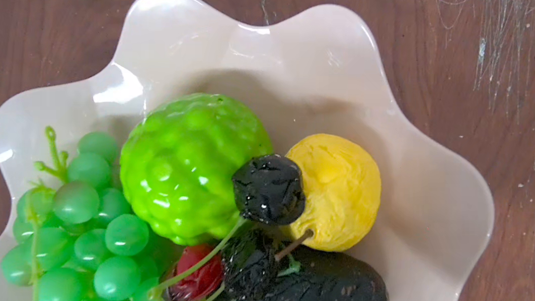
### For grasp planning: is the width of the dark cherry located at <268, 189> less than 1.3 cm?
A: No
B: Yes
A: No

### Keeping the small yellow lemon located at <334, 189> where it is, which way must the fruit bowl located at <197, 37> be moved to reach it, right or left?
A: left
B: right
B: right

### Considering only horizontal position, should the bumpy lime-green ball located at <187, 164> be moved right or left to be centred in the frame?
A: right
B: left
A: right

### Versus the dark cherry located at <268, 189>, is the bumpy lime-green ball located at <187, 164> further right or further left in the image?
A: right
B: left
B: left

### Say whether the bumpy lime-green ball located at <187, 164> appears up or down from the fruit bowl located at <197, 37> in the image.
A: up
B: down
B: down

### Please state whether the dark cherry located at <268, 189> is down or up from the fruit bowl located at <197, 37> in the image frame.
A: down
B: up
A: down

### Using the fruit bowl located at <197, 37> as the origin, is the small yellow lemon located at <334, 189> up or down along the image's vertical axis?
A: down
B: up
A: down

